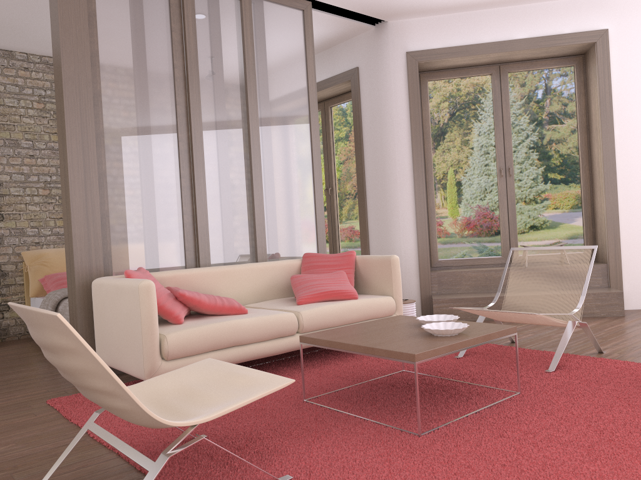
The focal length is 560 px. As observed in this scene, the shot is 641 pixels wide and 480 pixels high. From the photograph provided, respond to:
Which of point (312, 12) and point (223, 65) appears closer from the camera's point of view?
point (223, 65)

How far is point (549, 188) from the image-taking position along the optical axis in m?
6.15

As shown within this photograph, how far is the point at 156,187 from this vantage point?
441 cm

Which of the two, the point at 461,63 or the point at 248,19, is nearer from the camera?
the point at 248,19

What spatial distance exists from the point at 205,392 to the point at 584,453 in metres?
1.55

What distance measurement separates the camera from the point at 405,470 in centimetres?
215

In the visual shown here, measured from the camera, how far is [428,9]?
5777 millimetres

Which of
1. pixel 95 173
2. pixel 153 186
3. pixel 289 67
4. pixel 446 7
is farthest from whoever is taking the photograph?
pixel 446 7

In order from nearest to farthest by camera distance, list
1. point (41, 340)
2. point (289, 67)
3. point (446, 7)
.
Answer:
point (41, 340), point (289, 67), point (446, 7)

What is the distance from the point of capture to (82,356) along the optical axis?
1741mm

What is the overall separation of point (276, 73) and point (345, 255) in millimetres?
1798

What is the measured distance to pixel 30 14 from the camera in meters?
5.32

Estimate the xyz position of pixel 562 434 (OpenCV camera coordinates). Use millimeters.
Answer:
(1061, 852, 2434)

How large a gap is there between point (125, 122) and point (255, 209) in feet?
4.21

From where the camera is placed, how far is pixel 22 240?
20.5 feet

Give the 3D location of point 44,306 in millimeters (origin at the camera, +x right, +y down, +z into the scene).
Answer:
(-2597, 628, 5228)

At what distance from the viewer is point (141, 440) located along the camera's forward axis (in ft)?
8.71

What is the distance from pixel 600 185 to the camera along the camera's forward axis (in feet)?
19.0

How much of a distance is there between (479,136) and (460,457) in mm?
4680

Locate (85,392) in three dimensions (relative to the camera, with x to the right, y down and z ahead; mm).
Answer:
(-827, 536, 1953)

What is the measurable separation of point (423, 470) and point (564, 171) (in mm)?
4875

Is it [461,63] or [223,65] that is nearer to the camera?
[223,65]

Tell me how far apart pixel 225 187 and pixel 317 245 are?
1094 millimetres
